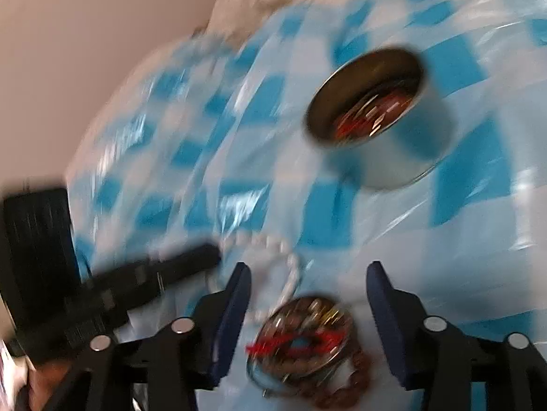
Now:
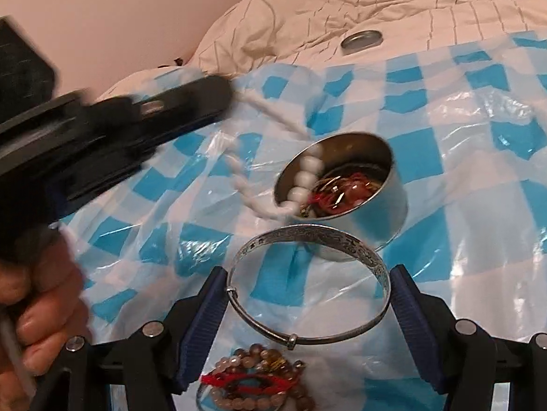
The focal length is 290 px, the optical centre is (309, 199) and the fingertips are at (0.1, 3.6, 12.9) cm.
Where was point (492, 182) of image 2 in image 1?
[543, 77]
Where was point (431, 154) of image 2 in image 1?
[470, 61]
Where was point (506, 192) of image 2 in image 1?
out of view
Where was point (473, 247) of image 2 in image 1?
[533, 153]
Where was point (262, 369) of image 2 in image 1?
[311, 325]
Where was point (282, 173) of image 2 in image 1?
[309, 106]
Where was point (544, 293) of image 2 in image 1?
out of view
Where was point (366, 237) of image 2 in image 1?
[411, 161]
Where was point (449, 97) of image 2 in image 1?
[476, 2]
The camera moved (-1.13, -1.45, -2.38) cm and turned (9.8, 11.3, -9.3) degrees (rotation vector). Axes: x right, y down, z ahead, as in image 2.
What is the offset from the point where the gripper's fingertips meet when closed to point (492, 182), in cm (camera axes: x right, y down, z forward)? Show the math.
Same point in image 1: (543, 77)
Lens distortion: too large to triangulate
Depth by eye ≈ 16.7 cm
Right of the camera ≈ 12.3 cm
Down from the camera ≈ -1.1 cm
From the fingertips = (right, down, depth) − fingertips = (12.3, -1.1, 16.7) − (0.1, 3.6, 12.9) = (12.2, -4.7, 3.8) cm
Is that point where the fingertips would close? no
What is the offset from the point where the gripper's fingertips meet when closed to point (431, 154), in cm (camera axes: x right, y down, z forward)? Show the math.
Same point in image 1: (470, 61)
Lens distortion: too large to triangulate
Depth by eye ≈ 24.2 cm
Right of the camera ≈ 10.9 cm
Down from the camera ≈ -4.0 cm
From the fingertips = (right, down, depth) − fingertips = (10.9, -4.0, 24.2) − (0.1, 3.6, 12.9) = (10.8, -7.6, 11.3) cm
Is that point where the fingertips would close? no
